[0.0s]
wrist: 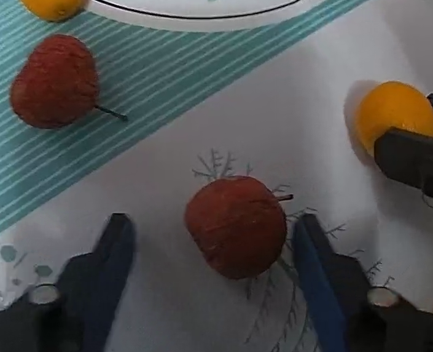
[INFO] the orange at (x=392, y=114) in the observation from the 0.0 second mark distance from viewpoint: 12.5 cm.
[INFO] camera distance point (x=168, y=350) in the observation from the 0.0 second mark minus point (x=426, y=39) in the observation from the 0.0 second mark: -4.9 cm.
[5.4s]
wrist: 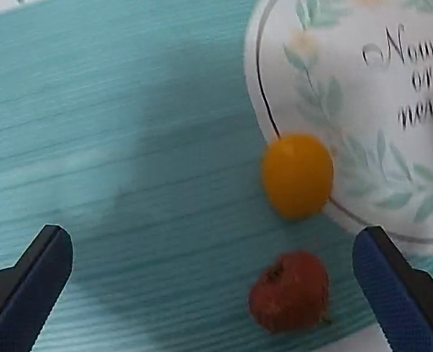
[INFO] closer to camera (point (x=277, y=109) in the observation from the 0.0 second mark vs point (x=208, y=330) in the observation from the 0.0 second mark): Point (x=208, y=330) in the observation from the 0.0 second mark.
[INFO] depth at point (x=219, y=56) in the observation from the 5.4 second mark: 19.5 cm.
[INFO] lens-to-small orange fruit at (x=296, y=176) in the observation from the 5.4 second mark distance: 15.0 cm.
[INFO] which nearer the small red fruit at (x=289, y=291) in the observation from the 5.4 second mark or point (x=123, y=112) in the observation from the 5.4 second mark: The small red fruit at (x=289, y=291) in the observation from the 5.4 second mark.
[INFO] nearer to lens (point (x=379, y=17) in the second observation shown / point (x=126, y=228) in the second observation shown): Point (x=126, y=228) in the second observation shown.
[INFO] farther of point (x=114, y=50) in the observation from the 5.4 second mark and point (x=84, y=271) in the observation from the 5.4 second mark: Point (x=114, y=50) in the observation from the 5.4 second mark.
